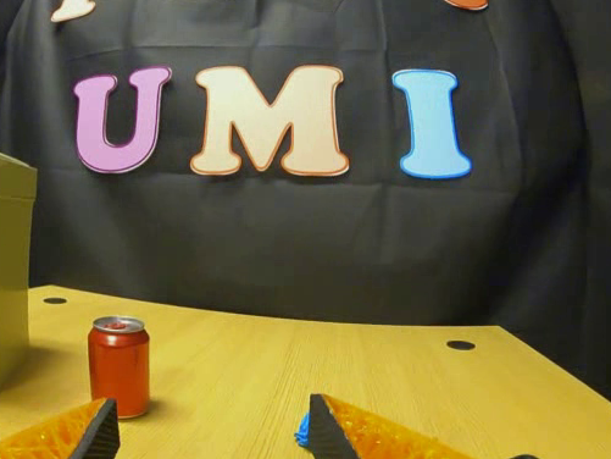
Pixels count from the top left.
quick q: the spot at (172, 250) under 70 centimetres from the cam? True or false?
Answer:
false
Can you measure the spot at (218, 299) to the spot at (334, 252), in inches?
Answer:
I get 11.3 inches.
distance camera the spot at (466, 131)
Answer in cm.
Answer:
Looks like 82.6 centimetres.
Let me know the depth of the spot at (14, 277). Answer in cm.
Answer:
I'd say 36.2 centimetres.
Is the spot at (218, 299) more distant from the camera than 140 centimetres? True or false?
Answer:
false
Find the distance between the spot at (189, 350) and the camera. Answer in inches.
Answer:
I'd say 22.0 inches.
